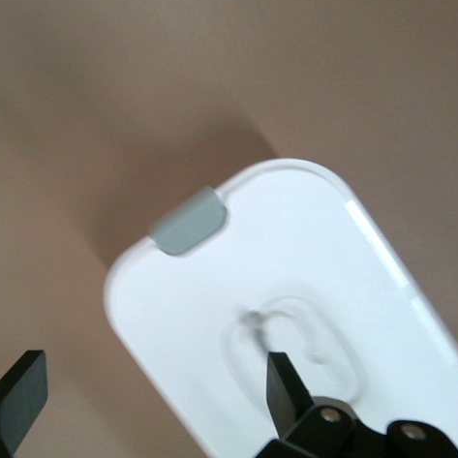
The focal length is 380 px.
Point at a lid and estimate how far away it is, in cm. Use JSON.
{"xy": [322, 255], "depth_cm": 29.9}
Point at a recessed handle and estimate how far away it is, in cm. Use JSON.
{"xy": [293, 344], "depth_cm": 31.9}
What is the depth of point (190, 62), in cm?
43.2
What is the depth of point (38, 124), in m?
0.472
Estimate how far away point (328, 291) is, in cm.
30.6
